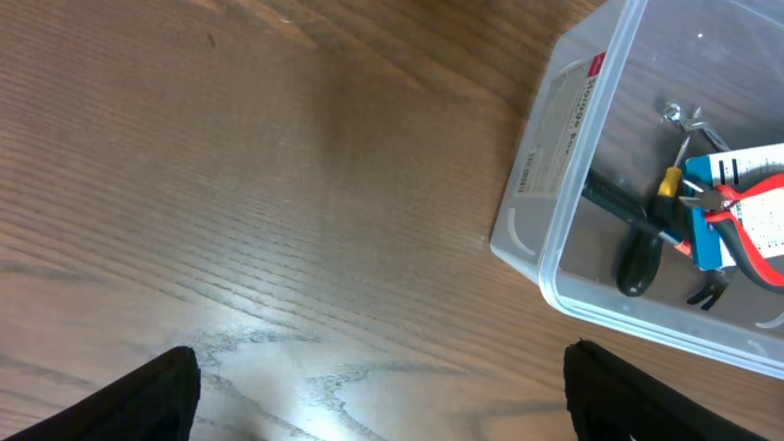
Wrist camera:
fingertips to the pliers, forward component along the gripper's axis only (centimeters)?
16.3
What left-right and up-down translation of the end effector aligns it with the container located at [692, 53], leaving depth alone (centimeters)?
right: 22.4; up: 5.5
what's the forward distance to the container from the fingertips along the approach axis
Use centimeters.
25.3
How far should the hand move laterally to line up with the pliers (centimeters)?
right: 20.5
